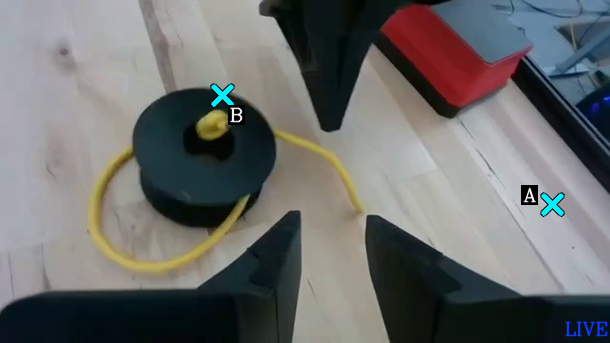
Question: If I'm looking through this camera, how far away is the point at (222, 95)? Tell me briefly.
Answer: 0.169 m or so.

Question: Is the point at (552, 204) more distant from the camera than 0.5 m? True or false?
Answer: False.

